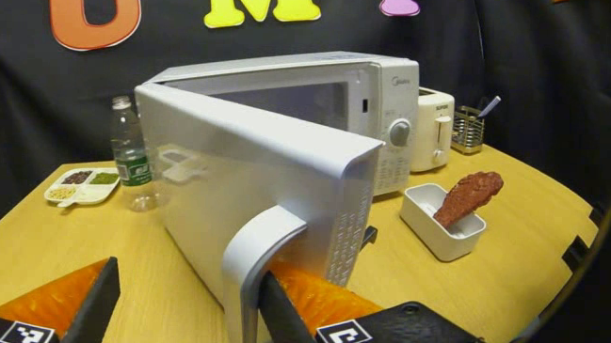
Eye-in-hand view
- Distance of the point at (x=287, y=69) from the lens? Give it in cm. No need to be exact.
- 36 cm
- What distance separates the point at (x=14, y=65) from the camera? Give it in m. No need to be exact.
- 0.46 m
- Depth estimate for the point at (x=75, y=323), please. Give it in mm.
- 67 mm
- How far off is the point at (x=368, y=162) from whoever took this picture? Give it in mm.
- 129 mm
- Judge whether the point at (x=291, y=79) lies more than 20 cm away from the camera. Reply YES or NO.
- YES
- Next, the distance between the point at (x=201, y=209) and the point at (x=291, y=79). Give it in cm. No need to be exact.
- 23 cm
